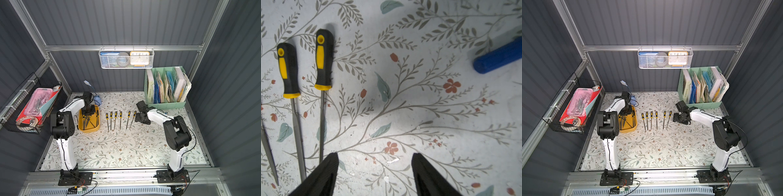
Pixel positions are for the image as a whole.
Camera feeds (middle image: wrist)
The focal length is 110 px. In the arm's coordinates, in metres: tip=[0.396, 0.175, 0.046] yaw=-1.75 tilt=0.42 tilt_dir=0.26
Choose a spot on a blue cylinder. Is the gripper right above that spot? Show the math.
Blue cylinder: at (505, 54)
Where the gripper would land: (382, 138)
Gap right in the picture ≈ 0.104 m
Gap up in the picture ≈ 0.083 m
Picture right, in the arm's axes = (cos(yaw), sin(yaw)) = (cos(-1.75), sin(-1.75)) = (-0.178, -0.984)
Picture up, in the arm's axes = (-sin(yaw), cos(yaw)) = (0.984, -0.178)
Move = gap right × picture right + gap up × picture up = 0.104 × (-0.178, -0.984) + 0.083 × (0.984, -0.178) = (0.063, -0.117) m
Goal = tip + move = (0.396, 0.175) + (0.063, -0.117) = (0.459, 0.058) m
Distance to move = √(0.063² + (-0.117)²) = 0.133 m
Lined up (within 0.02 m)? 0.133 ≥ 0.02, so no
